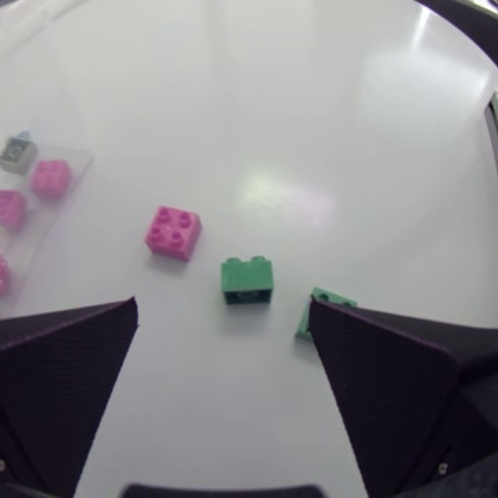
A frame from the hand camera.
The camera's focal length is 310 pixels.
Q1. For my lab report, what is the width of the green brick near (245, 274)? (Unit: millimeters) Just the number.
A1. 30

